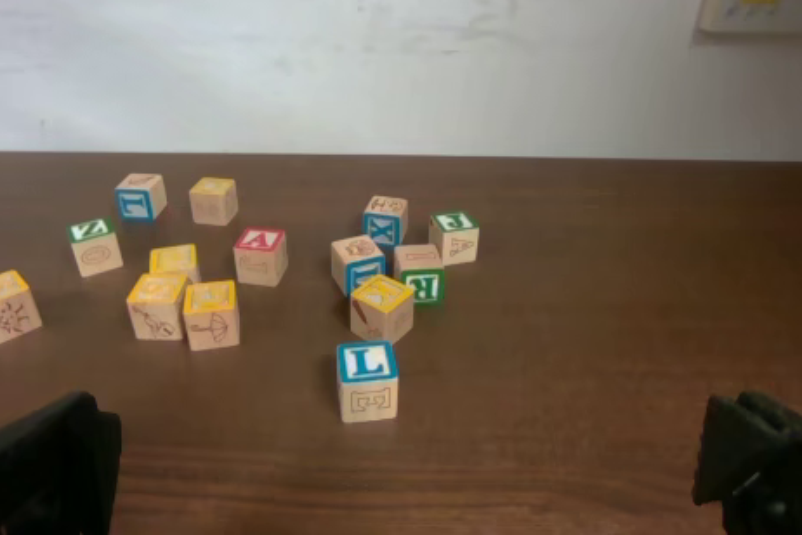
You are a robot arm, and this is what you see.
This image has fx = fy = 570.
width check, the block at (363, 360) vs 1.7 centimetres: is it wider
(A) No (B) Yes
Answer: B
